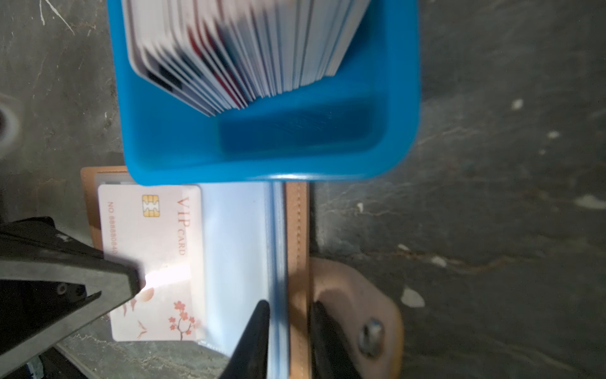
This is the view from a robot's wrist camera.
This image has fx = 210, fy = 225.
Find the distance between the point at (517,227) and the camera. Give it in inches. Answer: 2.6 in
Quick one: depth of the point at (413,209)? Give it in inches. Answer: 3.1 in
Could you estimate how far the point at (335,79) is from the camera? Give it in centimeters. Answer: 8.3 cm
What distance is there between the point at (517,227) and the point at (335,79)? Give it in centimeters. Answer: 7.6 cm
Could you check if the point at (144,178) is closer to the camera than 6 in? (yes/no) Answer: yes
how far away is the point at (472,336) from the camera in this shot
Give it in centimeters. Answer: 7.5 cm
